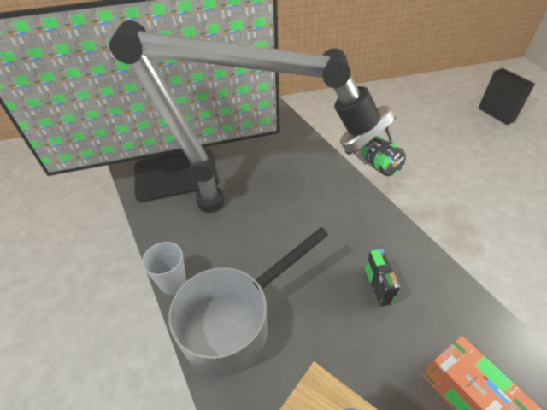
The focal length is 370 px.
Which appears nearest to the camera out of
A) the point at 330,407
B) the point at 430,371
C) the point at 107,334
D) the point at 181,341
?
the point at 330,407

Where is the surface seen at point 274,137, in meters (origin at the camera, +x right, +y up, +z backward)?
(0.004, 0.205, -1.124)

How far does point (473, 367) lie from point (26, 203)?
96.38 inches

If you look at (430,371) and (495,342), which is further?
(495,342)

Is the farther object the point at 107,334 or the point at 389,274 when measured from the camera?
the point at 107,334

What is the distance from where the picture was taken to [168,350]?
62.43 inches

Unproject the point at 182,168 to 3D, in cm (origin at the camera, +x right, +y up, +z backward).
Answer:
(-25.3, 10.1, -102.2)

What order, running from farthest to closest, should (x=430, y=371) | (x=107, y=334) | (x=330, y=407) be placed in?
1. (x=107, y=334)
2. (x=430, y=371)
3. (x=330, y=407)

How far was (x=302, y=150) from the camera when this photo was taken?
107.9 cm

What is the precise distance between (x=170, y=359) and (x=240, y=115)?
113.7cm

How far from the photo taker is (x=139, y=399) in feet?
4.782

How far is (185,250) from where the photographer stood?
846 millimetres

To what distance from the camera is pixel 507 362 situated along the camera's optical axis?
65.8 centimetres

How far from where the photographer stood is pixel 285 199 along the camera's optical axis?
94.7 cm

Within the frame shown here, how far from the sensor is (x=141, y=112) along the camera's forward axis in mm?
861

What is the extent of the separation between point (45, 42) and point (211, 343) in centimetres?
65.9

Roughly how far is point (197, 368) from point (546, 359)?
62.8cm

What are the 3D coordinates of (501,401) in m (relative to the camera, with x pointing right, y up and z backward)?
(0.341, -0.294, -0.551)

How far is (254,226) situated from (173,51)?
1.396 feet

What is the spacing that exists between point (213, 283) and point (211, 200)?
0.245m

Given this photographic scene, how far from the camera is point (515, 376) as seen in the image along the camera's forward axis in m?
0.642

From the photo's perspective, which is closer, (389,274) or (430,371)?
(430,371)

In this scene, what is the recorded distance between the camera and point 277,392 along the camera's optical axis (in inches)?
25.02
